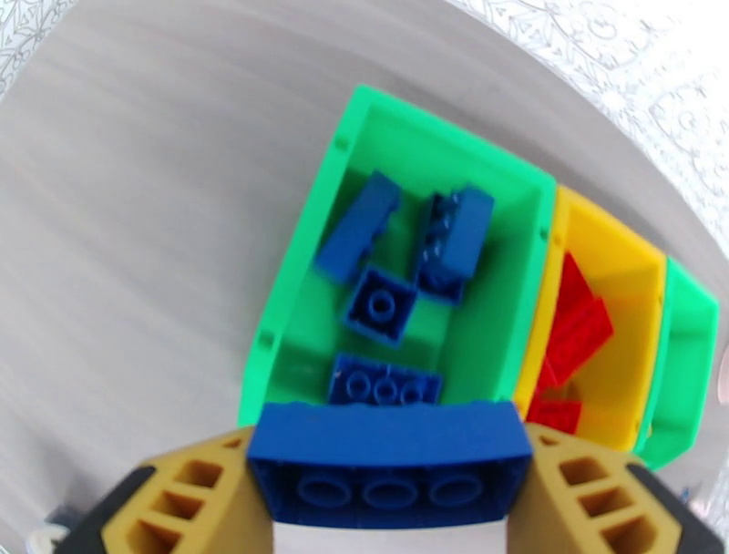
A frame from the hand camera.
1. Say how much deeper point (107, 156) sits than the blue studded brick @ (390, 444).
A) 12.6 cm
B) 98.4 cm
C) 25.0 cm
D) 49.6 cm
A
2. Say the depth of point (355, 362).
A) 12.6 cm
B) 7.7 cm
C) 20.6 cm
C
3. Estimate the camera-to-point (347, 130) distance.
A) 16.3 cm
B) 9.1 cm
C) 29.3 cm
A
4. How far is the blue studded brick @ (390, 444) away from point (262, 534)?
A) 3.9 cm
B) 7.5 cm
A
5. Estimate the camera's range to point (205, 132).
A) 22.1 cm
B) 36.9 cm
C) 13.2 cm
A
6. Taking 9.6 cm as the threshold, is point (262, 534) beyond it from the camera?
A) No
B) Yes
A
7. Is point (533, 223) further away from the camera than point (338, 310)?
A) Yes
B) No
B
